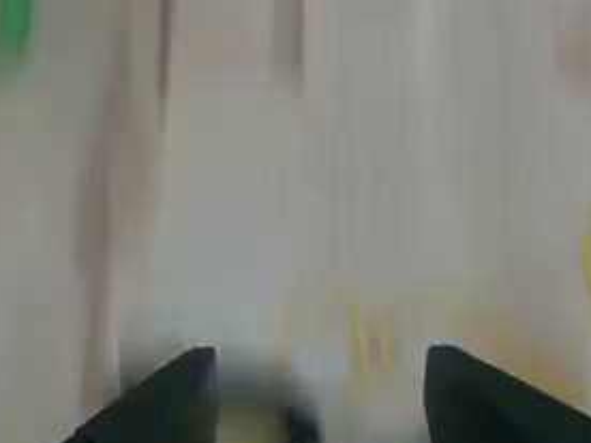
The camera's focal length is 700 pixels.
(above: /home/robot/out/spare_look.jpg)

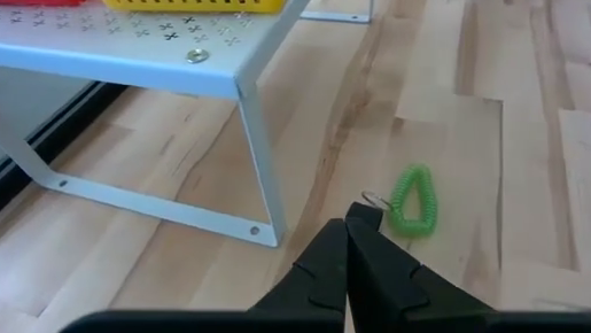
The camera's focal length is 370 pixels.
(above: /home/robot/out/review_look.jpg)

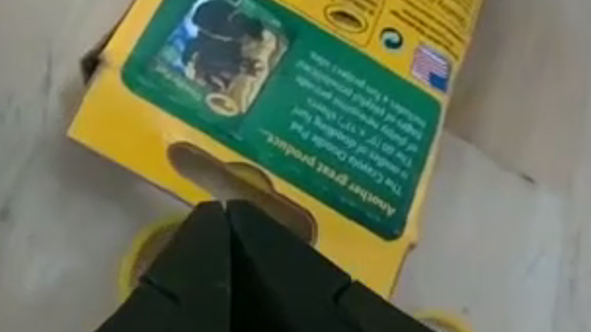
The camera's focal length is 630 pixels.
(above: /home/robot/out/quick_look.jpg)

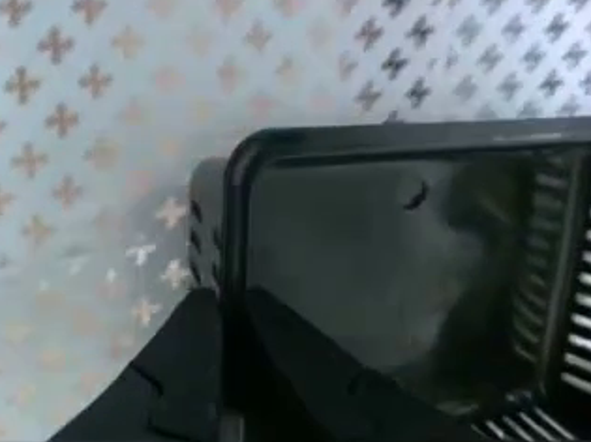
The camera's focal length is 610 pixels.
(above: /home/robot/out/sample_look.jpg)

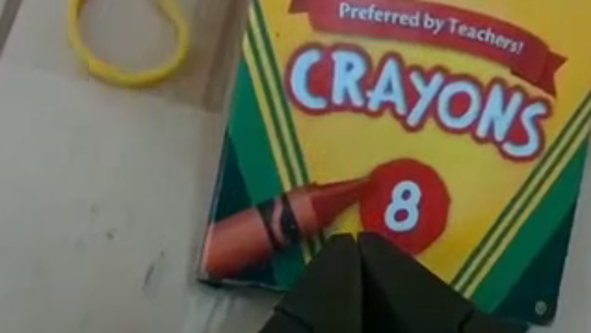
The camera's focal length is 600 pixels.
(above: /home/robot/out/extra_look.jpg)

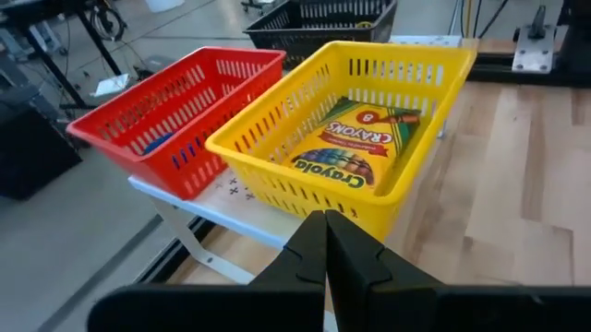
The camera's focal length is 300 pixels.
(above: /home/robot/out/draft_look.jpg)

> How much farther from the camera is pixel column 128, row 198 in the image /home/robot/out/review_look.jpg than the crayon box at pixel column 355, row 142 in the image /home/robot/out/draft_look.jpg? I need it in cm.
7.5 centimetres.
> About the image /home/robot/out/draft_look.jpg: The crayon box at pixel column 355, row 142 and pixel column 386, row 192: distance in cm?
About 4.7 centimetres.
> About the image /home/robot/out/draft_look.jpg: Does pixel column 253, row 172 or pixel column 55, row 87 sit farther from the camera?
Pixel column 55, row 87.
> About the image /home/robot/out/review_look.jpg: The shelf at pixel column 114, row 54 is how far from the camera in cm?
About 16.6 centimetres.
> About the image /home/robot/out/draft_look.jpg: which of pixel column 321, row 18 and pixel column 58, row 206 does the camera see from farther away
Pixel column 58, row 206.
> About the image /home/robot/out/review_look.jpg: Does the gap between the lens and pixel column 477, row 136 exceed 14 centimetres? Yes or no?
Yes.
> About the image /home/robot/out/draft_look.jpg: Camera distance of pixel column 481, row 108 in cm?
About 45.5 centimetres.
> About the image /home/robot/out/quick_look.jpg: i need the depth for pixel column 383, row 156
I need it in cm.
About 13.2 centimetres.
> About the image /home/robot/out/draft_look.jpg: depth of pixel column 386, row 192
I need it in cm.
About 18.5 centimetres.
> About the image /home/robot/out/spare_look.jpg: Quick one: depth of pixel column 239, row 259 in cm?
About 20.2 centimetres.
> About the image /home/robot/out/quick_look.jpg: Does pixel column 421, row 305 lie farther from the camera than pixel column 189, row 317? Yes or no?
Yes.
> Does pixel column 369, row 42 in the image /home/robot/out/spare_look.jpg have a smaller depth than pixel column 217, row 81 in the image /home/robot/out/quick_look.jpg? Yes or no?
No.
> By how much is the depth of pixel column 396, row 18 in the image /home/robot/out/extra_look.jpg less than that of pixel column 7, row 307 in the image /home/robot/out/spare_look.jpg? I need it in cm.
8.1 centimetres.
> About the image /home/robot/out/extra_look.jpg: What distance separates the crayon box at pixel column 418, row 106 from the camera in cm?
About 10.5 centimetres.
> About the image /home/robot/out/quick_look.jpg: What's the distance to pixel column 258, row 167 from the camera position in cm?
About 11.9 centimetres.
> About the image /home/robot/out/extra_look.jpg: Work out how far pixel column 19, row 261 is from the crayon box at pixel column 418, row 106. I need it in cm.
About 6.9 centimetres.
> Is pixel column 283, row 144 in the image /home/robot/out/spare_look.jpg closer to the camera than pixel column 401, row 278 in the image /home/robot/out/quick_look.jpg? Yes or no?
No.
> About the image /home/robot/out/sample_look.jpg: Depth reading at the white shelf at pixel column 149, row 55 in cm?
About 13.0 centimetres.
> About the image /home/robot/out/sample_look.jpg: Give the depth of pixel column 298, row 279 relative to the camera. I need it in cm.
About 15.6 centimetres.
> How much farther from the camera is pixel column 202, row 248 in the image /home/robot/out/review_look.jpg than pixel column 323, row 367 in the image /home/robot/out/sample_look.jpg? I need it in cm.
17.8 centimetres.
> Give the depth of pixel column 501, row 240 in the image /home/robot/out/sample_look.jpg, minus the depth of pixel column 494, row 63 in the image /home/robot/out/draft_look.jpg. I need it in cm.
-33.1 centimetres.
